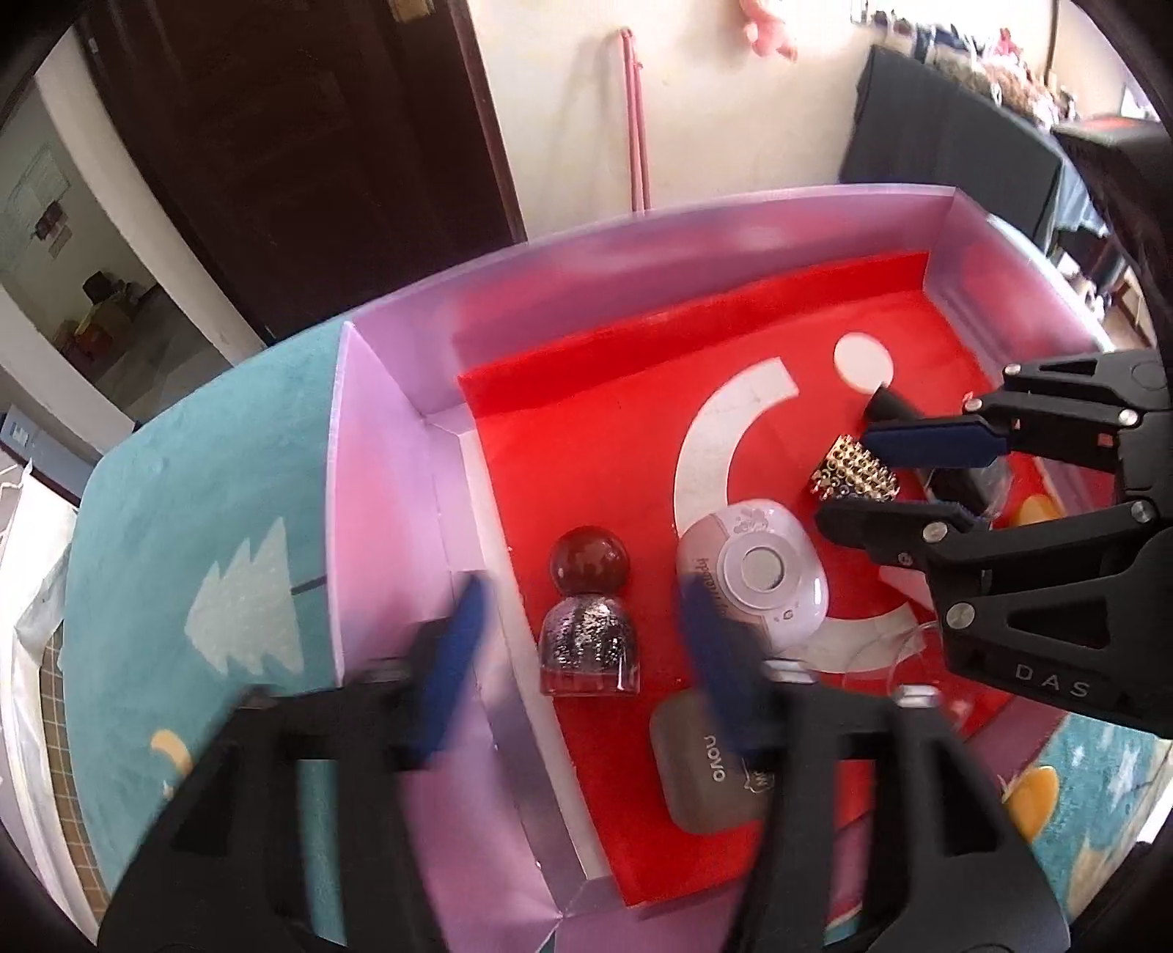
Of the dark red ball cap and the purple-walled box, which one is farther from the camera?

the purple-walled box

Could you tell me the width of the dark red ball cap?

about 25 millimetres

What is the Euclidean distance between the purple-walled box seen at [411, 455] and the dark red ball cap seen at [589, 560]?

about 81 millimetres

